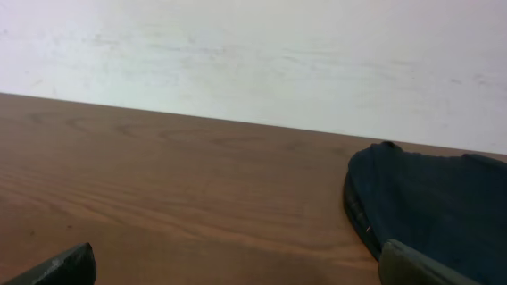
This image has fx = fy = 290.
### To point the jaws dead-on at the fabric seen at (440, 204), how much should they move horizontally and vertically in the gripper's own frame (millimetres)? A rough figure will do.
right by 256 millimetres, then down by 129 millimetres

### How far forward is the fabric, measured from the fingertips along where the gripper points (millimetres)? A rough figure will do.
approximately 234 millimetres

